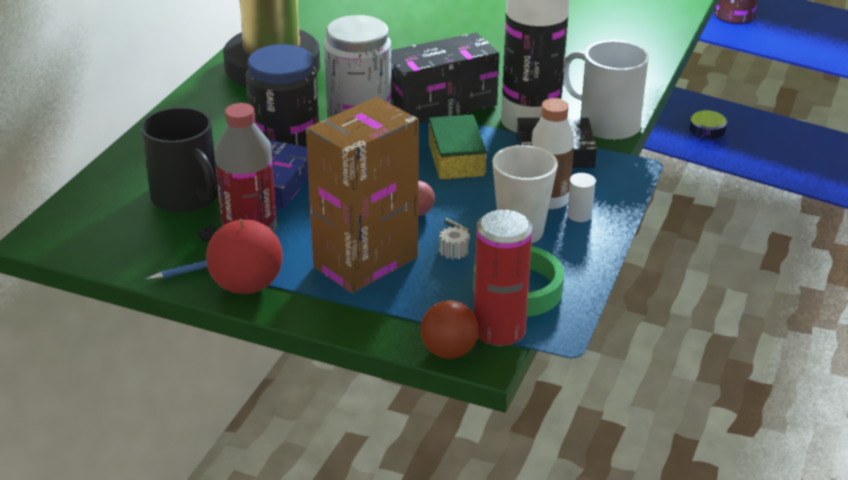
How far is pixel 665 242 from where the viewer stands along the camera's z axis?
278.1 centimetres

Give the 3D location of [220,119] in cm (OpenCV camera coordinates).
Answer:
(-26.0, -15.4, 168.3)

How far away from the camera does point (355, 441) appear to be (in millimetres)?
2289

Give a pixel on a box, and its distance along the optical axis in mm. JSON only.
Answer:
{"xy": [363, 192], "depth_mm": 1328}

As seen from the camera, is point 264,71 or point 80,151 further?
point 80,151

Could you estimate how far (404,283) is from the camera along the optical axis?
4.598 ft

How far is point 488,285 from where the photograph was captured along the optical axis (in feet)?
4.180

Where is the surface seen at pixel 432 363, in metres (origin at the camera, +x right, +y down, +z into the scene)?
(0.008, 0.122, 1.299)

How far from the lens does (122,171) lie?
158.1cm

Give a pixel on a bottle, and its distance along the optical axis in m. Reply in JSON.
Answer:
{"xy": [245, 170], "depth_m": 1.405}

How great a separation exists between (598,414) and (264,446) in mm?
592

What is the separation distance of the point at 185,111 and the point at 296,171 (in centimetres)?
14.5

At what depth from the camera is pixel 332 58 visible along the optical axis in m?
1.588

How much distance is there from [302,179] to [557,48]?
34.6 centimetres

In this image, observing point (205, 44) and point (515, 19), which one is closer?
point (515, 19)

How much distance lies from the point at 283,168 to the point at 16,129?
324 millimetres

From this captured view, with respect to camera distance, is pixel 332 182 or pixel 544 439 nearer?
pixel 332 182

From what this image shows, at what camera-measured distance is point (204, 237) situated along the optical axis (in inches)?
57.56

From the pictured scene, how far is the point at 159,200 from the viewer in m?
1.510
